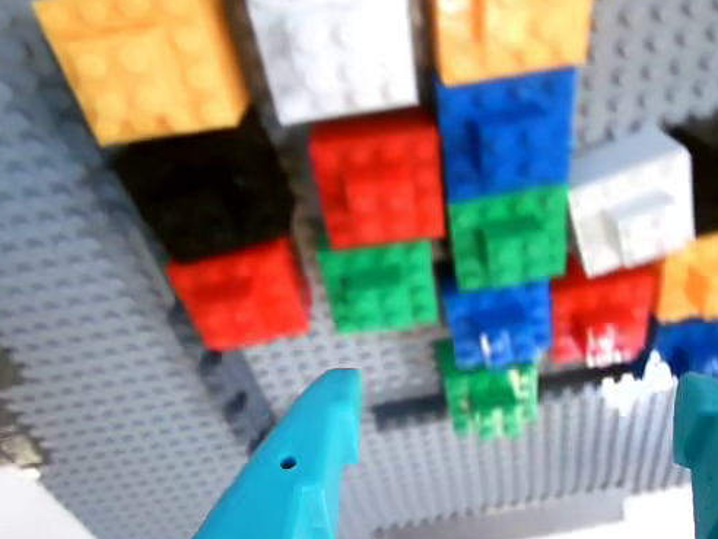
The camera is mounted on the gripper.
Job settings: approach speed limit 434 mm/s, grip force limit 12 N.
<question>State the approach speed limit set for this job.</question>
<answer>434 mm/s</answer>
<question>Depth of point 315,21 from the viewer? Round it.</question>
<answer>10 centimetres</answer>
<question>Depth to the white brick @ 330,35, please. Round it.</question>
<answer>10 centimetres</answer>
<question>Based on this photo, what's the distance between the white brick @ 330,35 and point 209,259? Round it.</question>
<answer>6 centimetres</answer>
<question>If I'm looking through this camera, how far away is point 285,209? Round it.</question>
<answer>13 centimetres</answer>
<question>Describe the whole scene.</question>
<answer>Colourful toy building bricks are arranged on grey studded baseplates, seen from a tilted, slightly blurry viewpoint. Two teal gripper fingers reach in from the bottom edge of the photo.</answer>
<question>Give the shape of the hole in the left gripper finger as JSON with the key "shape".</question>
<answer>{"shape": "round"}</answer>
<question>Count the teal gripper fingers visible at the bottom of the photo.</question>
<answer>There are two teal gripper fingers.</answer>
